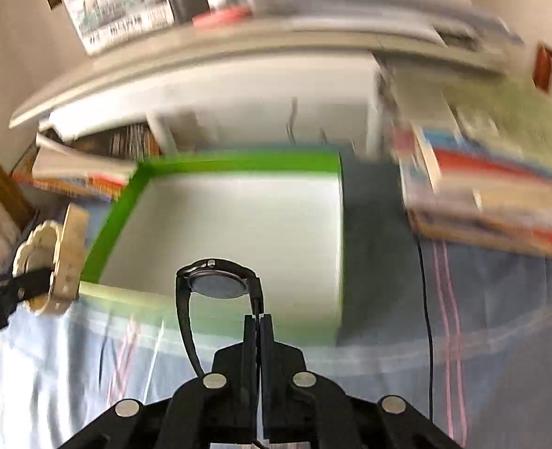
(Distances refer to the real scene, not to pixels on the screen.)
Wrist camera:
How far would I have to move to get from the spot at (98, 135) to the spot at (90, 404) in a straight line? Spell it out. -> forty-two centimetres
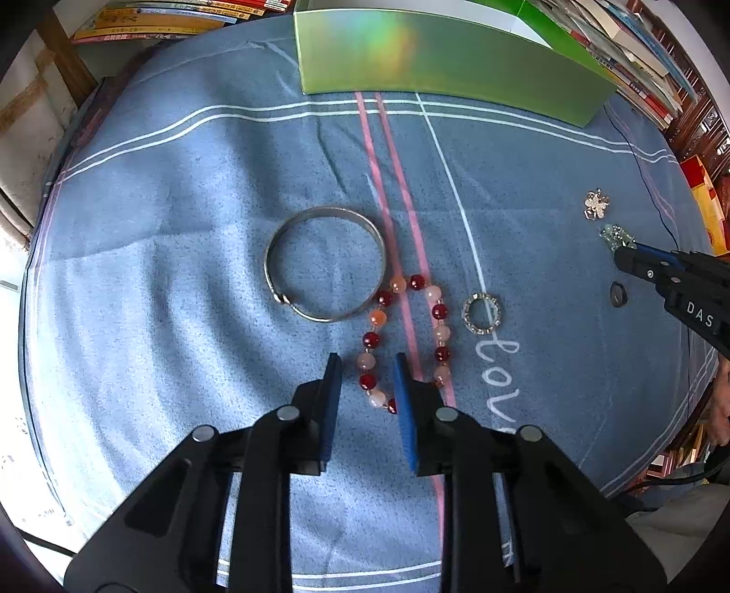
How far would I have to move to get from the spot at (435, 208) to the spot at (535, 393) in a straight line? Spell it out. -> twelve centimetres
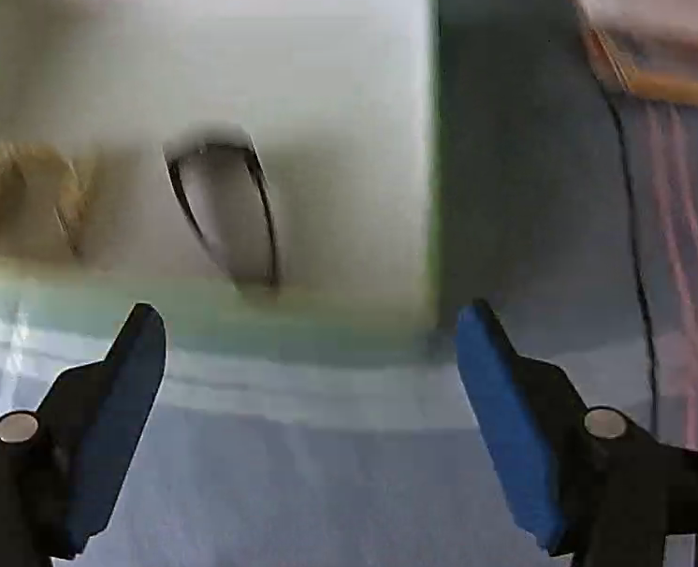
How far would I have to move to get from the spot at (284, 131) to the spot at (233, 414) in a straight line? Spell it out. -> fourteen centimetres
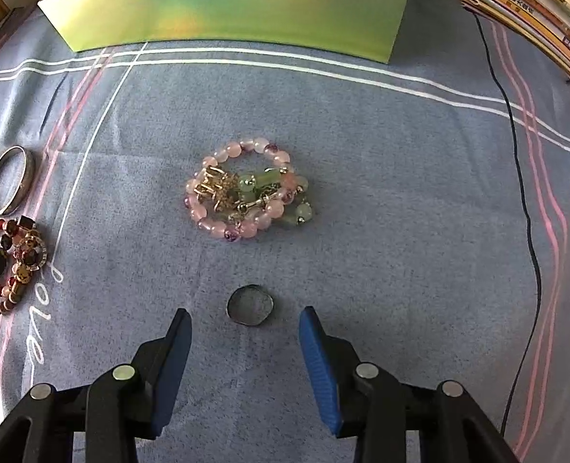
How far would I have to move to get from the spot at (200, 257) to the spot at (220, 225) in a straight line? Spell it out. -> two centimetres
